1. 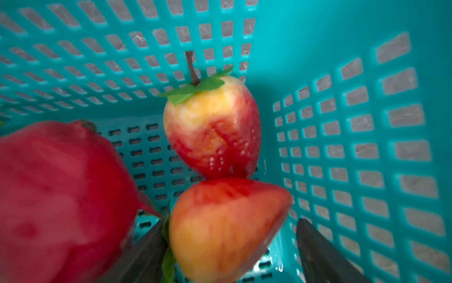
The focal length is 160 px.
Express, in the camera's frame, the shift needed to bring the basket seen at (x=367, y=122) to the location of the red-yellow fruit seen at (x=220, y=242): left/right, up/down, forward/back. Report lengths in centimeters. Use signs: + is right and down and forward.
-5.8, +4.9, +0.9
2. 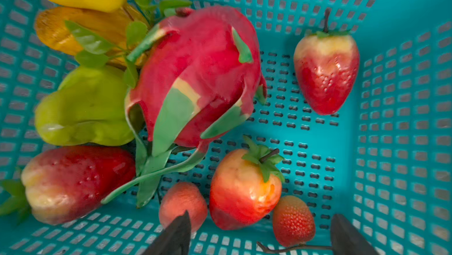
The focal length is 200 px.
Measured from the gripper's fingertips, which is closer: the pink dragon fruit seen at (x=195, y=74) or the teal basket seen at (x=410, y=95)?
pink dragon fruit
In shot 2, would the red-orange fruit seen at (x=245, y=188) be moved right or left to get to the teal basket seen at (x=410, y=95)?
right
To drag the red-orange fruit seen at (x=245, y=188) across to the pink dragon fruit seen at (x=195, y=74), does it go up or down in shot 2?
up
